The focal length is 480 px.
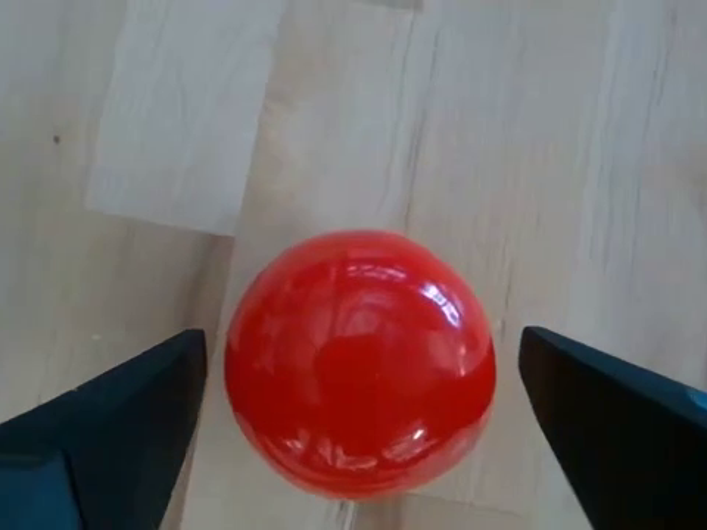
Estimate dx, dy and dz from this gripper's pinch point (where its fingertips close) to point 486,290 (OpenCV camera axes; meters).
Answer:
(0.032, -0.012, 0.017)

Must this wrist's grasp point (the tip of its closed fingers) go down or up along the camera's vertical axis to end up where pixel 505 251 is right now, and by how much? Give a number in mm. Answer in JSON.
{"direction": "up", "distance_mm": 23}

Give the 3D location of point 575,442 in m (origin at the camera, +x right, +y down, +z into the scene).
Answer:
(0.040, 0.033, 0.090)

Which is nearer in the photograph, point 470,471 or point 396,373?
point 396,373

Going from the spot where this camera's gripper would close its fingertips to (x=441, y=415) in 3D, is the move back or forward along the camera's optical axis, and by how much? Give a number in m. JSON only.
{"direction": "back", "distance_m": 0.024}

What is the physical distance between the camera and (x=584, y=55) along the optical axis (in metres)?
0.132

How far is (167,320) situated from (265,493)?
0.053 metres

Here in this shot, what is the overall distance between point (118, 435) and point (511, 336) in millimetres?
96

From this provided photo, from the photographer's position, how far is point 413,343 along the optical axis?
3.30 inches

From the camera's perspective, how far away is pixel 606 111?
131 mm

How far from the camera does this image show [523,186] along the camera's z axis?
12.9cm

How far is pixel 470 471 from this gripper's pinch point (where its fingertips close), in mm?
45

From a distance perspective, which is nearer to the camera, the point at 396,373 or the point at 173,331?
the point at 396,373

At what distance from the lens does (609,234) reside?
12.9 cm

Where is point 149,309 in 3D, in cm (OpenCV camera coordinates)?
(-5.5, 1.2, 12.6)

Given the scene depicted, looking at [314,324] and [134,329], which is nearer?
[314,324]

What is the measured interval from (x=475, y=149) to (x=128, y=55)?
0.330 feet

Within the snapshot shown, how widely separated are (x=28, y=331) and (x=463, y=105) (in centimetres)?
13.4

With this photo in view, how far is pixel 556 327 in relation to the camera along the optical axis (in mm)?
127

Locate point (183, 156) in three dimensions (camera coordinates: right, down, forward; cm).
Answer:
(-4.7, -3.0, 12.9)

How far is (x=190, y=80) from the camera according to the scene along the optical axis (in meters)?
0.131

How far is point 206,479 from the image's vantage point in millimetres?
123

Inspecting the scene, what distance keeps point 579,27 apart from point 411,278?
0.315ft

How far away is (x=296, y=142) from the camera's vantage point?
0.130m

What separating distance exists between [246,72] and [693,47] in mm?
120
